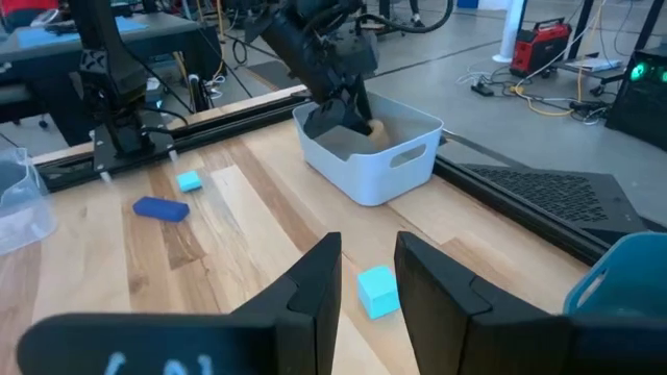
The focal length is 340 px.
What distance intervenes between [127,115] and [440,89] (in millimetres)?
2983

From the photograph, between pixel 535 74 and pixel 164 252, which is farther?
pixel 535 74

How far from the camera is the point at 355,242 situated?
1.269ft

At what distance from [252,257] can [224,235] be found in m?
0.058

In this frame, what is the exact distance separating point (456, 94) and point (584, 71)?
3.552ft

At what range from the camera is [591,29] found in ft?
10.242

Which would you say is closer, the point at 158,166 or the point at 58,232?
the point at 58,232

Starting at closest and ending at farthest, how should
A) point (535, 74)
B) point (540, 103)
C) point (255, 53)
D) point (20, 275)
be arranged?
point (20, 275)
point (540, 103)
point (535, 74)
point (255, 53)

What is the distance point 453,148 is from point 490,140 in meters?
0.278

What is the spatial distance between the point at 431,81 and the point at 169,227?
3.255m

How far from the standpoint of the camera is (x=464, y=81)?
3.213 metres

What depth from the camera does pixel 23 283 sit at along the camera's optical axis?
37.1cm

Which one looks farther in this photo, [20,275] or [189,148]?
[189,148]

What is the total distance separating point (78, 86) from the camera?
2.734 feet

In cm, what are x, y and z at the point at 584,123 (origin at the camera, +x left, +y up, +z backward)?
(-174.0, 47.2, -238.4)

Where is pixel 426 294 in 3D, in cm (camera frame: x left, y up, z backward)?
(-2.0, -2.4, -7.7)

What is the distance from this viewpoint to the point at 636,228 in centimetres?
71.2

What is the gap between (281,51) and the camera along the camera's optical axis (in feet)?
1.403

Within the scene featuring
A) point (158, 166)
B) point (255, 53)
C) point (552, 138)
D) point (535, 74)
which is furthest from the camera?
point (255, 53)

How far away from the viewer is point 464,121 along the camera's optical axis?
252.9 cm

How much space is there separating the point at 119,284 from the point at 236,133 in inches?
14.08

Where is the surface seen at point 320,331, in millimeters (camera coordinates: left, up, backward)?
(3, -28, -66)

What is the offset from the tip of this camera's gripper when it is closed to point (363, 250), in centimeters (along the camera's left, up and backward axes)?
(-1.7, -4.8, -26.8)

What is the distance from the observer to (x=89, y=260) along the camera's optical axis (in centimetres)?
39.3

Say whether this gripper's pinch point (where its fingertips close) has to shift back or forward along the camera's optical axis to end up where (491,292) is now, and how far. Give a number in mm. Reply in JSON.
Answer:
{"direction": "back", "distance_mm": 42}

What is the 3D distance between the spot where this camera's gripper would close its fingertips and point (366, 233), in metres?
0.291

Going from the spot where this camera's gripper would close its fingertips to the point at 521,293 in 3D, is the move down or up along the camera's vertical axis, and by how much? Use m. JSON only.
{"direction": "down", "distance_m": 0.078}
